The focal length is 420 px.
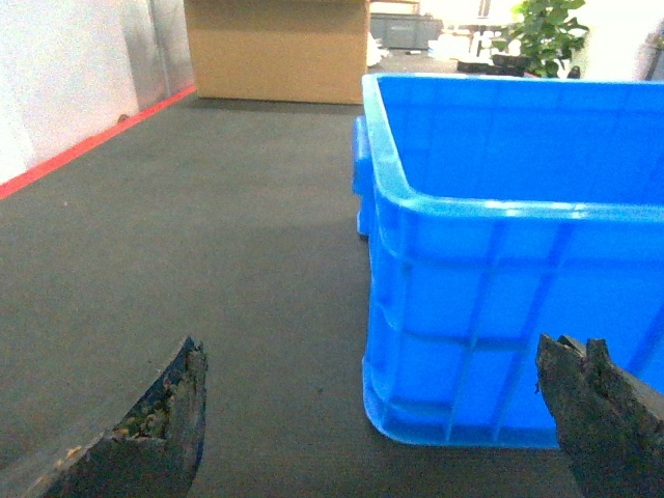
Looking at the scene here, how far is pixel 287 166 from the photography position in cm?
70.2

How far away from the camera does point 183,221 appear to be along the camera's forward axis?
1.703ft

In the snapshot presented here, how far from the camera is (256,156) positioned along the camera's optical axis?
74.7 centimetres

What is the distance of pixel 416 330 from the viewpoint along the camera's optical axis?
0.22 meters

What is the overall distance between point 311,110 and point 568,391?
1.06 m

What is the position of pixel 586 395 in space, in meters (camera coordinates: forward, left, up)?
(0.086, -0.050, -0.028)

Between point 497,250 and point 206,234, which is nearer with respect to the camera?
point 497,250

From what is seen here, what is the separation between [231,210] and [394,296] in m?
0.39

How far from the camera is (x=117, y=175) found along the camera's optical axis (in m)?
0.65

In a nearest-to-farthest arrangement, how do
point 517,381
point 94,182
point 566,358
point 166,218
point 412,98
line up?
point 566,358
point 517,381
point 412,98
point 166,218
point 94,182

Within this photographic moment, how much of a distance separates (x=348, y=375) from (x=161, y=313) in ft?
0.58

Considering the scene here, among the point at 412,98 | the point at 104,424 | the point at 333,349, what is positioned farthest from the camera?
the point at 412,98

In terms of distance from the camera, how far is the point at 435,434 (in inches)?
10.26

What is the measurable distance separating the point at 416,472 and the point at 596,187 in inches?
16.10

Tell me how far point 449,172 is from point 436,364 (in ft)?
1.01

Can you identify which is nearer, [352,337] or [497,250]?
[497,250]

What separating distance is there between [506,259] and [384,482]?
0.15 meters

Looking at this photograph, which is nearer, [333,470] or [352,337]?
[333,470]

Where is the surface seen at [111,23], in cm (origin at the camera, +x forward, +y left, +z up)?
(89.4, 49.3, 50.7)

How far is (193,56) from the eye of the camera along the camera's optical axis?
1.07 meters

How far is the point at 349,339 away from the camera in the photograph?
346 mm

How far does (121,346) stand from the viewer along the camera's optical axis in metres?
0.34

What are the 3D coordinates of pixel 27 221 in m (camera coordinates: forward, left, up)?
(0.510, 0.384, 0.046)
